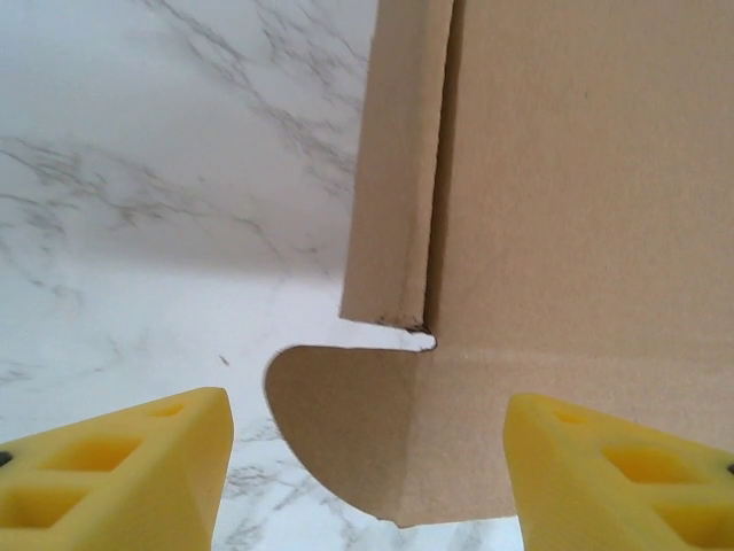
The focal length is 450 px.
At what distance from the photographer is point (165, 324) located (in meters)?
0.23

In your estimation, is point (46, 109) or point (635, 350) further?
point (46, 109)

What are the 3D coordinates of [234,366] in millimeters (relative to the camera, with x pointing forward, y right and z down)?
(241, -70, 50)

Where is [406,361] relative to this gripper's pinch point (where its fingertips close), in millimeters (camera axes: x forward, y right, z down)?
(26, 10, -6)

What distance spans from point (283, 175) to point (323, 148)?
0.04 m

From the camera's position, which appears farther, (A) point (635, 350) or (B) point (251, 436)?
(B) point (251, 436)

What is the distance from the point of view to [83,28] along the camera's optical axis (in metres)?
0.23

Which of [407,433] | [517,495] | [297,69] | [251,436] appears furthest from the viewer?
[297,69]

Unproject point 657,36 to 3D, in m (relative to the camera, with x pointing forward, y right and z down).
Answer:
(0.166, 0.109, -0.088)

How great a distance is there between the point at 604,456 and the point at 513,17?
0.13 meters

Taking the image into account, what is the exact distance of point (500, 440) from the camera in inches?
5.14

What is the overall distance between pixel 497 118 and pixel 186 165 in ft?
0.59

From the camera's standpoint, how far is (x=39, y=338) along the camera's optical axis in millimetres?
196

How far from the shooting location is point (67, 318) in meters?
0.20

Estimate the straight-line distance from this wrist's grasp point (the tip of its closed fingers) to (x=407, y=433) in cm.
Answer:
3.1

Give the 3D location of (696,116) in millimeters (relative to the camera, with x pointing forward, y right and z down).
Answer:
(170, 127, -60)

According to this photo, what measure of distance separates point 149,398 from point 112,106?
0.498 feet

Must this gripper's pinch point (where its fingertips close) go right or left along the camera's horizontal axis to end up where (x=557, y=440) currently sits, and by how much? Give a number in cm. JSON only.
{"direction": "right", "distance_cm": 3.0}

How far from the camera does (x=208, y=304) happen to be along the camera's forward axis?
240 millimetres

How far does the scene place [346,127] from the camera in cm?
32.1

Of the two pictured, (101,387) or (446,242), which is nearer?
(446,242)

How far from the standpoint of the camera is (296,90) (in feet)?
0.99

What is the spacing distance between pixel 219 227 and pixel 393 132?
14.6cm

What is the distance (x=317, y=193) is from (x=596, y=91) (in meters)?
0.18

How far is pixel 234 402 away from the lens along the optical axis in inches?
9.36

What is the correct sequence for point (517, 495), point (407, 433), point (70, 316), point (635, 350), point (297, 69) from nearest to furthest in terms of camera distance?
point (517, 495) < point (407, 433) < point (635, 350) < point (70, 316) < point (297, 69)

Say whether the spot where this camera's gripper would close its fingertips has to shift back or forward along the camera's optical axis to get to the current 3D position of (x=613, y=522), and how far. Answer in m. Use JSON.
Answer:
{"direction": "back", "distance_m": 0.040}
